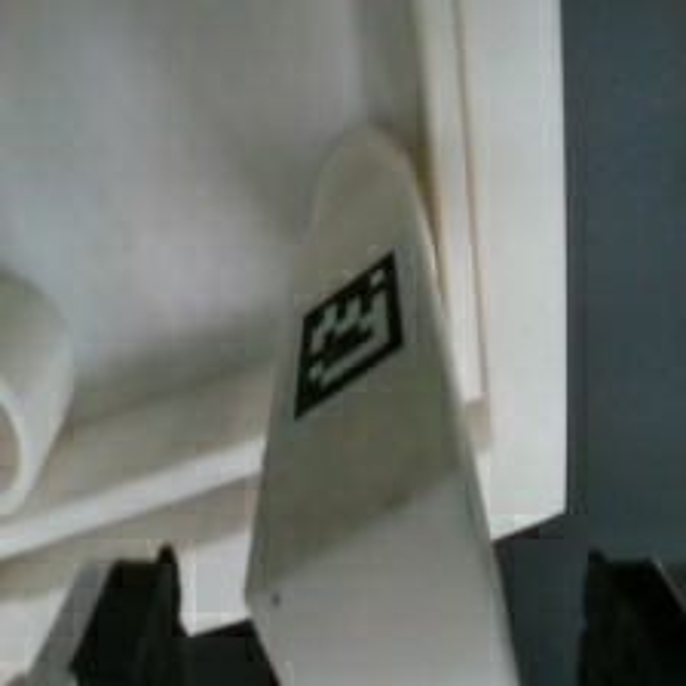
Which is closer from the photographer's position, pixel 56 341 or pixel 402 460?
pixel 402 460

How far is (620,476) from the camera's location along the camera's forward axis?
0.178m

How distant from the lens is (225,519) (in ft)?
0.518

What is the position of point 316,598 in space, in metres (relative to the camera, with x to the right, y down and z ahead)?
(-0.004, 0.020, 0.064)

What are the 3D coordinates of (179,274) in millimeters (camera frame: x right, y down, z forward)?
(-53, -11, 152)

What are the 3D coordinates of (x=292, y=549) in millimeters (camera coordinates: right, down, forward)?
(-8, 16, 65)

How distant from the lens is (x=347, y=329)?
8.9cm

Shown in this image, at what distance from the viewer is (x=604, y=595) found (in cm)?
7.8

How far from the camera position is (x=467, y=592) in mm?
64

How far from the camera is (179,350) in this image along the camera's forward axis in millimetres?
160

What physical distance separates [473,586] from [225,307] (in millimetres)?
110

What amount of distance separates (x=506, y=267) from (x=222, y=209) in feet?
0.271

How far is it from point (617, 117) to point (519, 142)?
0.158 feet

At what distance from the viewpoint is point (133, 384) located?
6.45 inches

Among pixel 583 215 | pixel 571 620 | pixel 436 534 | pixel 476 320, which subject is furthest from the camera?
pixel 571 620

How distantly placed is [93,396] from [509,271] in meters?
0.136

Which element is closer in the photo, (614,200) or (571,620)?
(614,200)

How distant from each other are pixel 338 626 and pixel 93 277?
0.121 meters

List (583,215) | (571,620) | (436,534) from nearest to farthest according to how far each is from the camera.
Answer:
(436,534) < (583,215) < (571,620)

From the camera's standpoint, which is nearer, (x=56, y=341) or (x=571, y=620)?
(x=56, y=341)

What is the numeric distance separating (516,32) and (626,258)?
7.4cm

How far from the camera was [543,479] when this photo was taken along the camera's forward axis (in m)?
0.144

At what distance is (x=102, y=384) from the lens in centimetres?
16.4
